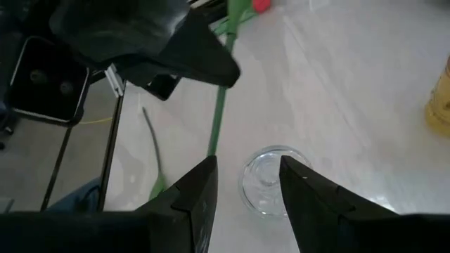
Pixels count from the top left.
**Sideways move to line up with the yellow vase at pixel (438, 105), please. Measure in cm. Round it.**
Right 20 centimeters.

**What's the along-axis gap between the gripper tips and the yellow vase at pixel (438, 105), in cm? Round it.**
12 centimeters.

